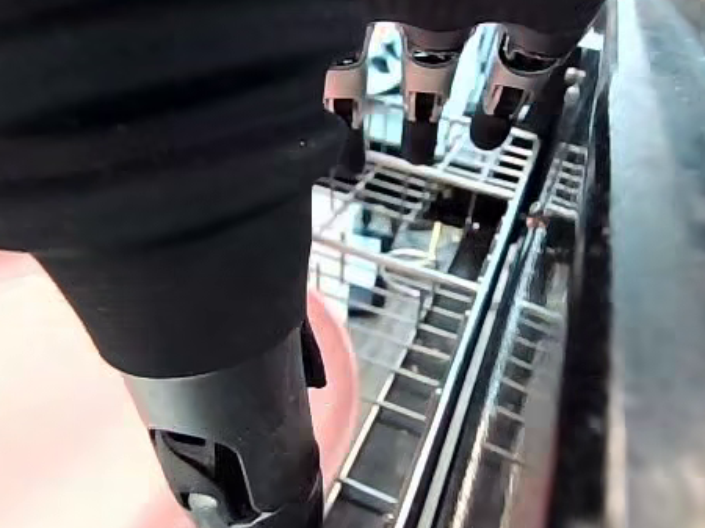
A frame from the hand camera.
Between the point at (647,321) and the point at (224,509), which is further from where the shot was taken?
the point at (647,321)

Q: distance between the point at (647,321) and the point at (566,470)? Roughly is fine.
approximately 40 millimetres

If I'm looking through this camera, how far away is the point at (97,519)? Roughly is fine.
approximately 150 millimetres

